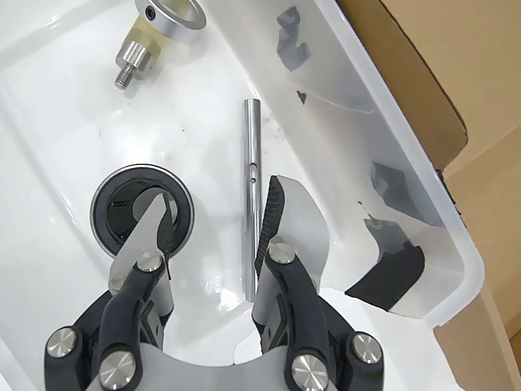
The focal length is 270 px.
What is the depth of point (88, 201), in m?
0.197
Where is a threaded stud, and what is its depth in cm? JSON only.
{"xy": [136, 56], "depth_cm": 17.3}
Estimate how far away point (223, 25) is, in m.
0.196
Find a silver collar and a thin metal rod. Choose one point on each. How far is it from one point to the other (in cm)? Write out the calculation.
Silver collar: at (152, 2), depth ~ 15.4 cm
Thin metal rod: at (252, 152), depth ~ 20.6 cm
Gap across the image ~ 10.6 cm
Depth gap = 20.6 - 15.4 = 5.2 cm
Straight-line distance = sqrt(gap across the image**2 + depth gap**2) = sqrt(10.6**2 + 5.2**2) = 11.8 cm
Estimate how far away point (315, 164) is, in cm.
20.8
